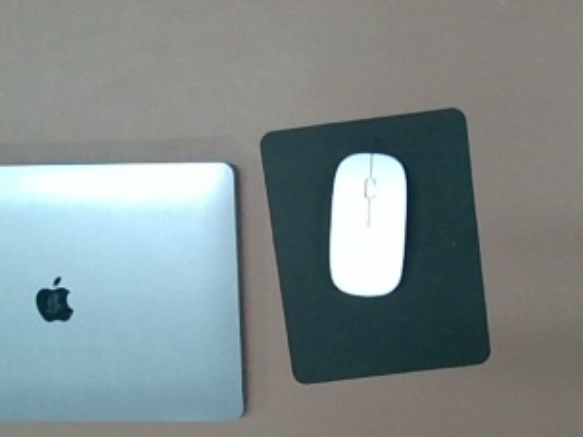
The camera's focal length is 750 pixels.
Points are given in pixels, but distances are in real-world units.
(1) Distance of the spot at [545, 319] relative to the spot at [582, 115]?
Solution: Approx. 165 mm.
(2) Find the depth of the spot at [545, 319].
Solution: Approx. 584 mm.
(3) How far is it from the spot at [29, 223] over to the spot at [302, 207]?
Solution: Approx. 216 mm.
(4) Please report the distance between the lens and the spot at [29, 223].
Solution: Approx. 614 mm.
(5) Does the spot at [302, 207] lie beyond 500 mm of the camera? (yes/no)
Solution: Yes.
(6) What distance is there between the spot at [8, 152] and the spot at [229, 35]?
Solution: Approx. 199 mm.
